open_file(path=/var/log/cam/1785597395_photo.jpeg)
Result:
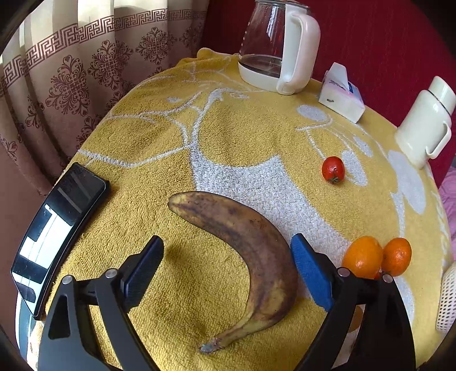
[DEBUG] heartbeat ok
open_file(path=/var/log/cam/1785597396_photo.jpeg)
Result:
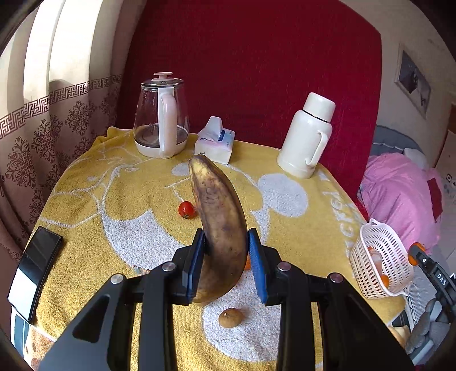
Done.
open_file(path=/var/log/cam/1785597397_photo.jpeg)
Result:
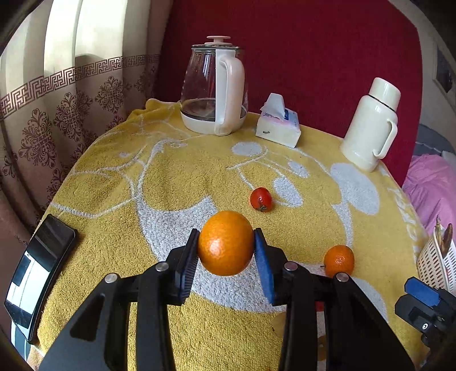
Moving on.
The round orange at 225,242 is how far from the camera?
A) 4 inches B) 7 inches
A
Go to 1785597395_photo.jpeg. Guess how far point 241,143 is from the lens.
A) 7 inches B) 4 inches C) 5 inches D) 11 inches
A
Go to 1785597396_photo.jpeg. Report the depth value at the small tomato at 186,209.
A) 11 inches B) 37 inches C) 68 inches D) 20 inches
A
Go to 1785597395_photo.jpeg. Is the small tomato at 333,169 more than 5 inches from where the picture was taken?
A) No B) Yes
B
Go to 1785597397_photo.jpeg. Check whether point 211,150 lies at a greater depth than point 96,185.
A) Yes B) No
A
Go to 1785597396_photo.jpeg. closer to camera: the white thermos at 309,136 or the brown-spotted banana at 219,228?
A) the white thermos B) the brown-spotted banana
B
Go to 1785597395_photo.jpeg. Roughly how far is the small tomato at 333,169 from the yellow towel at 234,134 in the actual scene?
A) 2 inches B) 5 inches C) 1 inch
B
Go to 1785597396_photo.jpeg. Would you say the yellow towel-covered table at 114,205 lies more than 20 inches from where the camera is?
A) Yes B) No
B
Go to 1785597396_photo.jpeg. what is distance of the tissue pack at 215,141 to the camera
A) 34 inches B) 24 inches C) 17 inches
C
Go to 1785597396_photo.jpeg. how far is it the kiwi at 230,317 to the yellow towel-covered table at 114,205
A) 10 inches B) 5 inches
A
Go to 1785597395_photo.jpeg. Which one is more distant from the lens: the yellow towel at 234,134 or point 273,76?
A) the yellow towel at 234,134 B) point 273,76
B
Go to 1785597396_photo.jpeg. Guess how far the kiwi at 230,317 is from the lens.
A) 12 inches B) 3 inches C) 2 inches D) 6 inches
D
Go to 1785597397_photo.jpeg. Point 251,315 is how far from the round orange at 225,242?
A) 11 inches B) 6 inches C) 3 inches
C
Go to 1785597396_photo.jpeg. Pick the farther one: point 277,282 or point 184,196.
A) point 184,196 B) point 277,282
A
